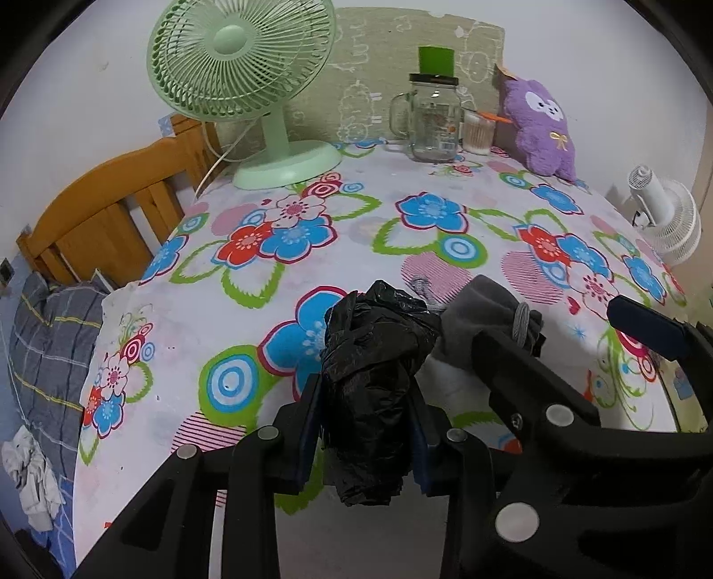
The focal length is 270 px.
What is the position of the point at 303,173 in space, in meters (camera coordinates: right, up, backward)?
(-0.074, 0.184, -0.328)

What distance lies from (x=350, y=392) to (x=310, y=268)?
0.139 metres

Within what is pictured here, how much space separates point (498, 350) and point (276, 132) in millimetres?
398

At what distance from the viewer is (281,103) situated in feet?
0.782

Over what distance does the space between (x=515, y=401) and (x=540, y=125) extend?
0.492 meters

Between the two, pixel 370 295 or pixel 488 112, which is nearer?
pixel 370 295

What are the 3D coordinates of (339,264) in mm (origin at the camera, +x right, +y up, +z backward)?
(-16, 37, -214)

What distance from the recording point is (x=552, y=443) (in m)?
0.039

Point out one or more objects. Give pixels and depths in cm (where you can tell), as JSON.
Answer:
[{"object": "crumpled black plastic bag", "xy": [374, 369], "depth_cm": 9.8}, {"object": "flowered tablecloth", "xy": [312, 201], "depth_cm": 28.7}, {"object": "glass mug jar", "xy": [435, 120]}, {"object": "green desk fan", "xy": [240, 58]}, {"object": "grey drawstring pouch", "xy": [481, 312], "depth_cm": 12.4}, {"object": "wooden chair", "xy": [103, 219]}]

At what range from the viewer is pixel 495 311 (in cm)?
12.1

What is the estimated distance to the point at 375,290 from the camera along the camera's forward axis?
13.3 cm

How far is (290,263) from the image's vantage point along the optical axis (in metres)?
0.219

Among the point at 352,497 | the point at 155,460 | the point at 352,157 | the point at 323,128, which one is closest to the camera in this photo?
the point at 352,497

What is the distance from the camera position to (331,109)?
394 millimetres

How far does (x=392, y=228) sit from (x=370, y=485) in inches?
8.31

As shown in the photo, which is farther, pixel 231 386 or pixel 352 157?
pixel 352 157

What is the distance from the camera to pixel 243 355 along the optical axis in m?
0.164

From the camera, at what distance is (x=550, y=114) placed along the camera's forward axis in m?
0.292
